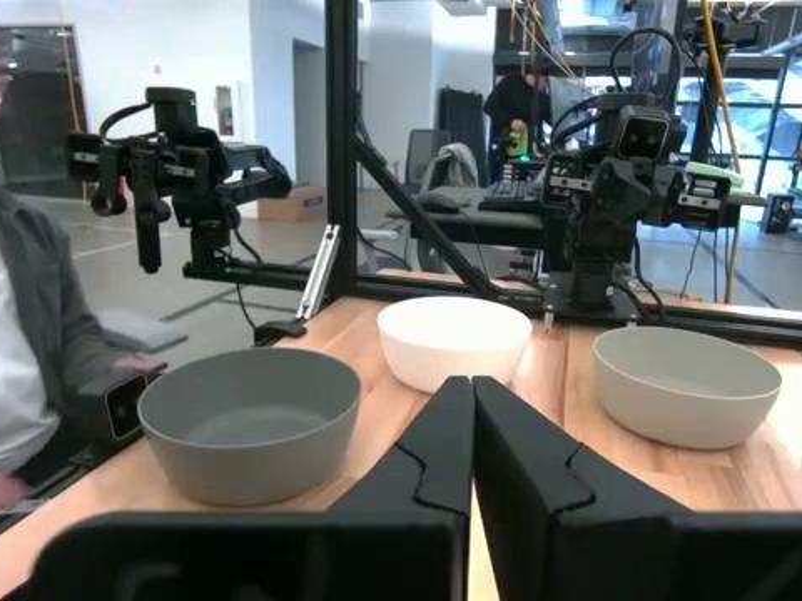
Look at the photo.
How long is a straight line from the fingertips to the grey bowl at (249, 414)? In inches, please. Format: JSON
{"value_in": 16}
